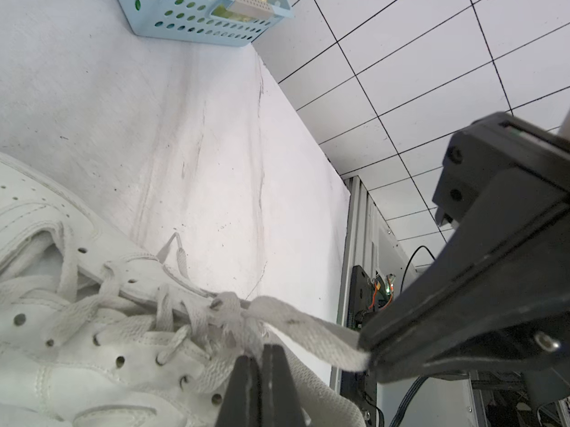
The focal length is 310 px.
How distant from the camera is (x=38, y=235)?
0.119 m

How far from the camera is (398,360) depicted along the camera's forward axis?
0.332 ft

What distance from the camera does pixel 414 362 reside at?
0.340 ft

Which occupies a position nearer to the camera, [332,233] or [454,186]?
[454,186]

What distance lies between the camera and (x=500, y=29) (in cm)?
43.6

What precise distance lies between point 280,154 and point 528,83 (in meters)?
0.361

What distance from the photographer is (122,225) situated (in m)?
0.206

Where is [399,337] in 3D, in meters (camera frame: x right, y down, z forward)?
(0.034, 0.035, 0.102)

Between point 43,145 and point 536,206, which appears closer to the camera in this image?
point 536,206

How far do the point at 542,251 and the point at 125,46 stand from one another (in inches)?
11.68

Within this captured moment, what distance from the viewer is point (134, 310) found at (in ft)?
0.399

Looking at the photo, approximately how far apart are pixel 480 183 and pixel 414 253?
0.623m

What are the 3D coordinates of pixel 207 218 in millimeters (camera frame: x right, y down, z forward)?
(-72, 4, 277)

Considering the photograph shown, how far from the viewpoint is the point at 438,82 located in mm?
493

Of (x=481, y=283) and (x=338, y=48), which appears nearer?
(x=481, y=283)

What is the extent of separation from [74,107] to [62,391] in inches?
6.77

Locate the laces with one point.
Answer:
[306,325]

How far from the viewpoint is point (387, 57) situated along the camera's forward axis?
482 millimetres
